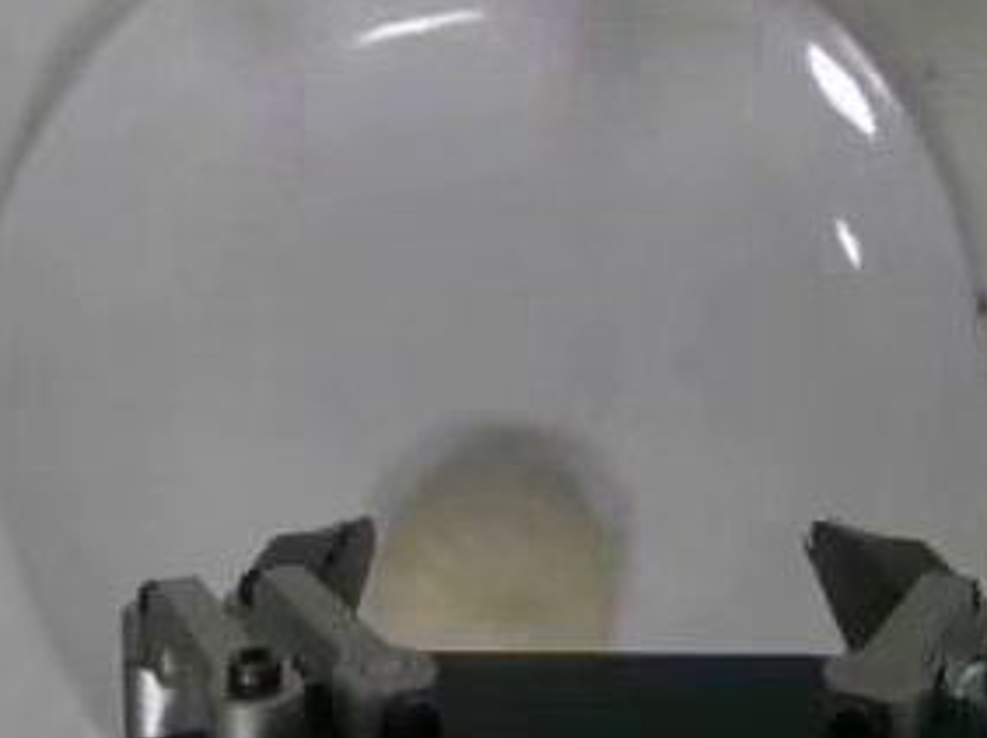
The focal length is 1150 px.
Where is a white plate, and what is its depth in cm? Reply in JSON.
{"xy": [477, 162], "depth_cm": 37.9}
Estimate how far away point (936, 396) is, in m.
0.39
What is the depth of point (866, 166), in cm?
38.2
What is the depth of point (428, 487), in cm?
37.9
